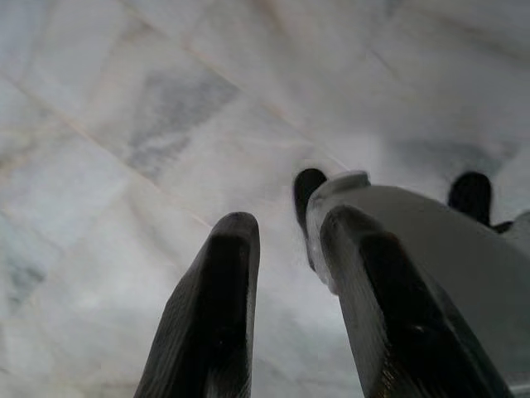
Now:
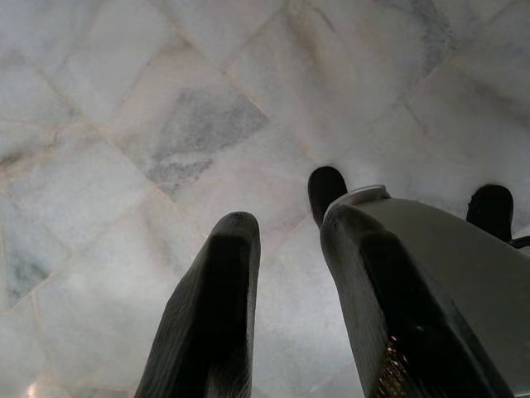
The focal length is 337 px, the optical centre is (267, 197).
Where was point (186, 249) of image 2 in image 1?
[176, 232]
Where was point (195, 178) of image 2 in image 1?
[175, 159]
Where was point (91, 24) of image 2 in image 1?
[49, 20]
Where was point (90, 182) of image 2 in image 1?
[72, 178]
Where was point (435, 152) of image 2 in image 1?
[410, 96]
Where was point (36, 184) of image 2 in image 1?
[20, 189]
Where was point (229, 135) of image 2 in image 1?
[202, 110]
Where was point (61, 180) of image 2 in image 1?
[43, 181]
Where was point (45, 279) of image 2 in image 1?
[42, 281]
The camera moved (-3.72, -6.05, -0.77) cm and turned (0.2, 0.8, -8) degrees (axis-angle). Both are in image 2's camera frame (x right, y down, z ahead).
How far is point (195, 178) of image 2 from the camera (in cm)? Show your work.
In image 1: (175, 159)
Lens distortion: small
With the camera's turn undone = (175, 159) rotated by (-0.2, -0.8, 8) degrees = (176, 147)
Parallax in y = 147 − 178 = -31 px
Pixels from centre = 147 − 197 = -50 px
Depth = (focal length × move down − pixels from centre × move ahead) ÷ parallax = (337 × (-6.05) − (-50) × (-0.77)) ÷ (-31) = (-2038.85 − 38.5) ÷ (-31) = -2077.35 ÷ (-31) = 67.0 cm
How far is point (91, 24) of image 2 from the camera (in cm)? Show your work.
In image 1: (49, 20)
Lens distortion: small
With the camera's turn undone = (49, 20) rotated by (-0.2, -0.8, 8) degrees = (70, -9)
Parallax in y = -9 − 24 = -33 px
Pixels from centre = -9 − 197 = -206 px
Depth = (focal length × move down − pixels from centre × move ahead) ÷ parallax = (337 × (-6.05) − (-206) × (-0.77)) ÷ (-33) = (-2038.85 − 158.62) ÷ (-33) = -2197.47 ÷ (-33) = 66.6 cm
